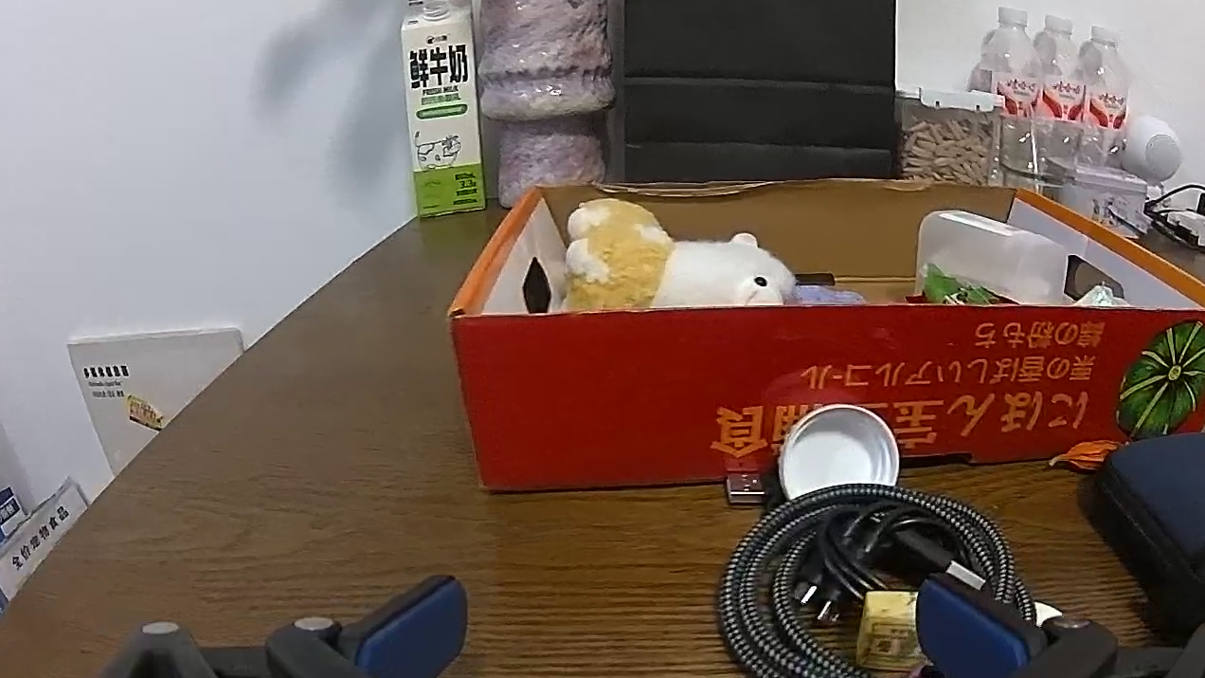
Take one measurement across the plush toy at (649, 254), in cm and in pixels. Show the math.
Actual size: about 11.0 cm
Endpoints: (566, 254), (770, 254)
Size in the image = 770 - 566 = 204 px
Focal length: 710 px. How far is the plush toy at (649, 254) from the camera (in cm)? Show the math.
Distance from the camera = focal length * actual size / size in the image = 710 * 11.0 / 204 = 38.3 cm
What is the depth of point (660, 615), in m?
0.210
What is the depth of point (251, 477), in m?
0.272
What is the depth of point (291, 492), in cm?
26.4
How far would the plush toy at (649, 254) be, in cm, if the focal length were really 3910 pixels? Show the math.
Distance from the camera = focal length * actual size / size in the image = 3910 * 11.0 / 204 = 210.8 cm
